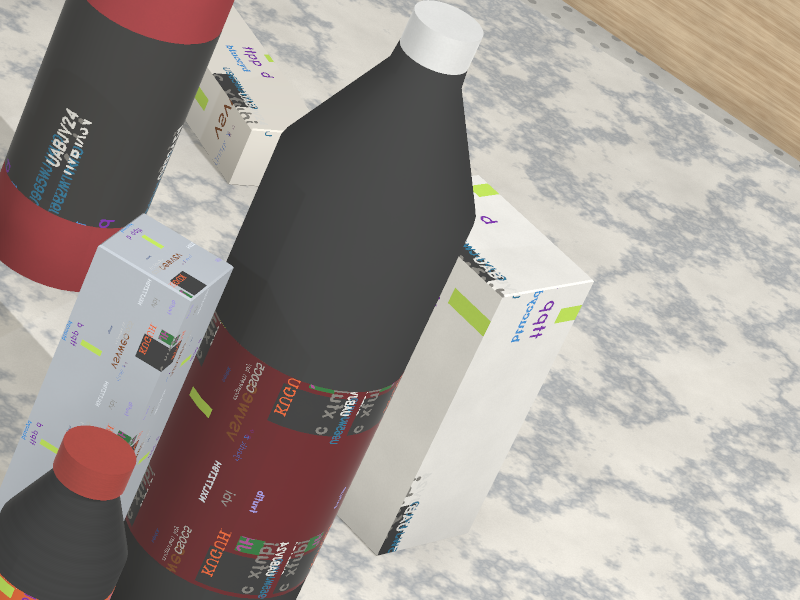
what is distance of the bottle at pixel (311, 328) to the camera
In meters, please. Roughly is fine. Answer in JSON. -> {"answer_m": 1.3}
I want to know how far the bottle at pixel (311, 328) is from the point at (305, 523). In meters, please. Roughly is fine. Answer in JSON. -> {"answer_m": 0.1}
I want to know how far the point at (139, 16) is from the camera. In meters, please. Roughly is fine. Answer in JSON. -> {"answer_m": 1.5}
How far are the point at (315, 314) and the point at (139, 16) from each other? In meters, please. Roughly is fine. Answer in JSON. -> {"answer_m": 0.3}
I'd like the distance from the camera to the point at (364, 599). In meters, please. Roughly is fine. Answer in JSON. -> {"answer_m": 1.5}
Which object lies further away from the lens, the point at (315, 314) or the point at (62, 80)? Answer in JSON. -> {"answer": "point at (62, 80)"}
